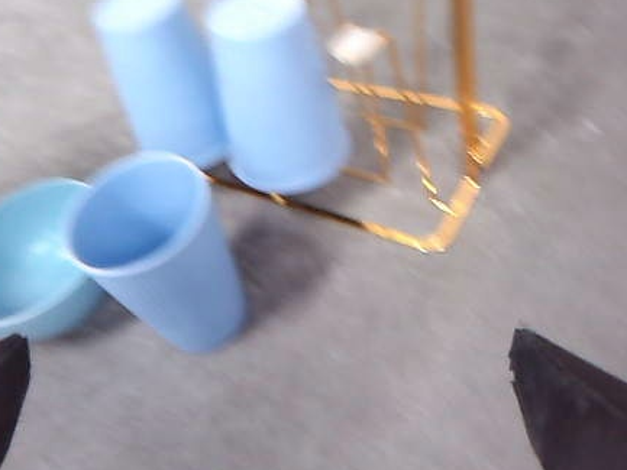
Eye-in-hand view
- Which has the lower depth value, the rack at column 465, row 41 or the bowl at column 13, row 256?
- When the rack at column 465, row 41 and the bowl at column 13, row 256 are compared by distance to the camera, the closer is the rack.
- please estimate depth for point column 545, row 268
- In camera coordinates, point column 545, row 268 has a depth of 15.3 in.
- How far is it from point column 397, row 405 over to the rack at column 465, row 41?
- The distance separating point column 397, row 405 and the rack at column 465, row 41 is roughly 7.9 in.
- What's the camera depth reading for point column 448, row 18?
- The estimated depth of point column 448, row 18 from the camera is 21.9 in.
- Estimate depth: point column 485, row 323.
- Along the camera's viewing axis, point column 485, row 323 is 14.8 in out.
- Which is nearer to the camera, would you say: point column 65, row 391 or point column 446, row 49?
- Measured from the camera, the closer of point column 65, row 391 and point column 446, row 49 is point column 65, row 391.
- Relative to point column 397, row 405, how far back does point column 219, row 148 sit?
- From the viewpoint, point column 219, row 148 is farther than point column 397, row 405 by approximately 3.6 in.
